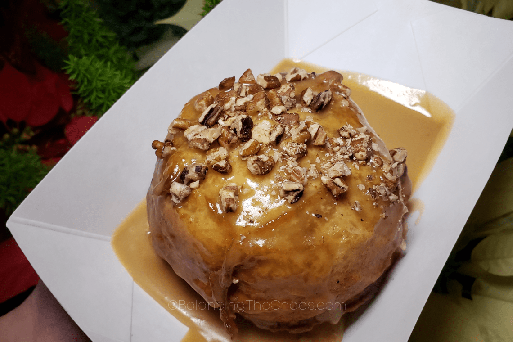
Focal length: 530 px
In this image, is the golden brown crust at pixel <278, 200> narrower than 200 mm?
yes
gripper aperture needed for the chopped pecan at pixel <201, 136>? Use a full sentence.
To fit around the chopped pecan at pixel <201, 136>, the fingers should spread 1.0 cm.
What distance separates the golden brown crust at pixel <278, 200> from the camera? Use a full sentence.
Relative to the camera, the golden brown crust at pixel <278, 200> sits at a depth of 20.0 cm.
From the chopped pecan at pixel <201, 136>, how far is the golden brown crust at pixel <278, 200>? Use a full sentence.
The distance from the chopped pecan at pixel <201, 136> to the golden brown crust at pixel <278, 200> is 4.1 cm.
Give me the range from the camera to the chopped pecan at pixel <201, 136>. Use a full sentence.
The chopped pecan at pixel <201, 136> has a depth from the camera of 21.2 cm.
